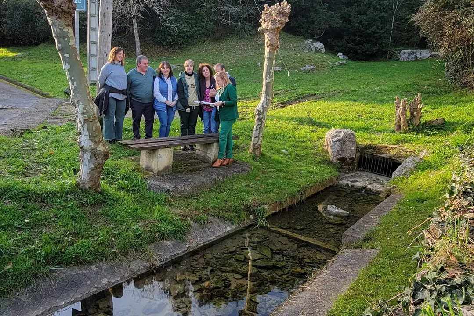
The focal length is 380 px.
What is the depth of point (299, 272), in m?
4.691
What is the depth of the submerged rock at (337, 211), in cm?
639.5
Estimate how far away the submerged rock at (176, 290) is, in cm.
420.3
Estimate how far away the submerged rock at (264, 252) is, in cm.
511.3
